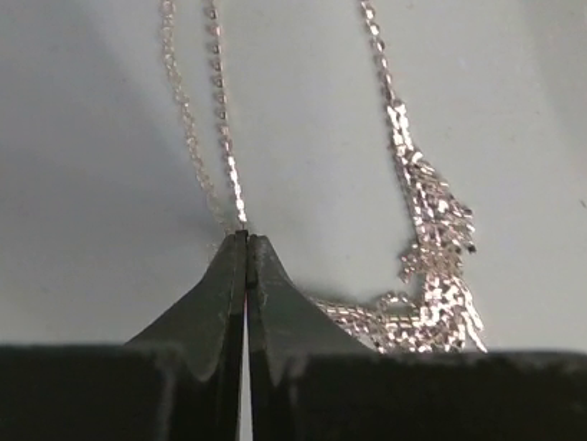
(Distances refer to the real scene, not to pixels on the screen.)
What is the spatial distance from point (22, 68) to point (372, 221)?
98 millimetres

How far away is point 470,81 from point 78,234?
0.362 ft

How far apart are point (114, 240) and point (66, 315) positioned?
0.103 feet

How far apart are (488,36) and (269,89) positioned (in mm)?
53

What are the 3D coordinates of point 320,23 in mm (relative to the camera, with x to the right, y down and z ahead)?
(6, -46, 128)

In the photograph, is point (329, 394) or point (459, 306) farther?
point (459, 306)

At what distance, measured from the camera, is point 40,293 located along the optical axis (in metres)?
0.161

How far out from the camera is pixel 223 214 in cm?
15.2

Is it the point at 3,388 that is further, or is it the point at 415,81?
the point at 415,81

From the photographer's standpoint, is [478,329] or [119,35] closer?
[119,35]

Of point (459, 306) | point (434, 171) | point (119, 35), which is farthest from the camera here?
point (459, 306)

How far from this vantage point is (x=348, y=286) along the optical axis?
16.5 cm

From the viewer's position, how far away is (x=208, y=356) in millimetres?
73

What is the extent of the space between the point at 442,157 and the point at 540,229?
0.121ft

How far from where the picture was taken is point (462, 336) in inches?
6.85

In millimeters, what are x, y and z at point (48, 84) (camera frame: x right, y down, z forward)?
(-60, -33, 131)

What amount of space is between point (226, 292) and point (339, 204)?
5.8 centimetres

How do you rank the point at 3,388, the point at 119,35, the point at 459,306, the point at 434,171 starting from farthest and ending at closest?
the point at 459,306 > the point at 434,171 > the point at 119,35 > the point at 3,388

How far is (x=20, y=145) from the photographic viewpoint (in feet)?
0.454

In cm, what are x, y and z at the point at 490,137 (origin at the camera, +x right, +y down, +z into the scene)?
(5.0, -2.1, 14.5)

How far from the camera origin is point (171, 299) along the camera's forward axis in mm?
165

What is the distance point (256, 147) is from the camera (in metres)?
0.143

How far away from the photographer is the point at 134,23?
4.93 inches
